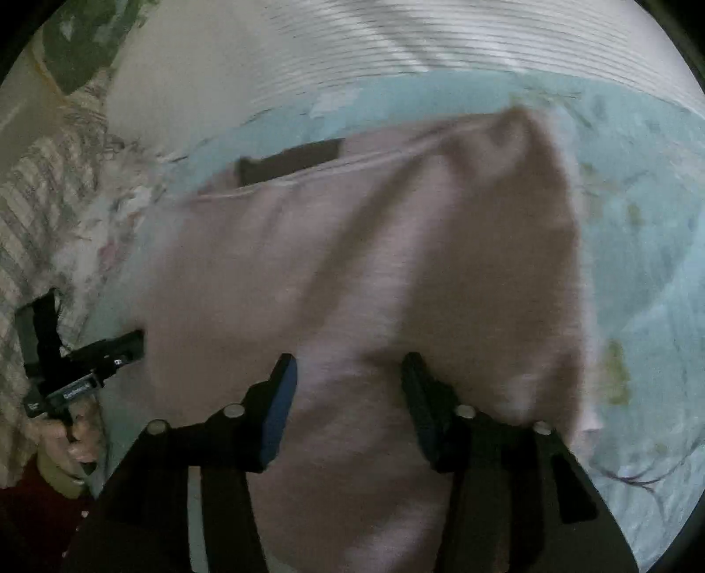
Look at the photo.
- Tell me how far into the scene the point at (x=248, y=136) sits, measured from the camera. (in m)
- approx. 0.332 m
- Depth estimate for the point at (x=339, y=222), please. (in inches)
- approx. 7.6 in
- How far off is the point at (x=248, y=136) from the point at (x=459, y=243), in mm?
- approx. 345 mm
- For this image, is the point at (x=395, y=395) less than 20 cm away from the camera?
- yes
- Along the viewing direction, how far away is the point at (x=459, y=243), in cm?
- approx. 14.3 cm
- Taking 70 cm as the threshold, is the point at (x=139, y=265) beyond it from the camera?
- no
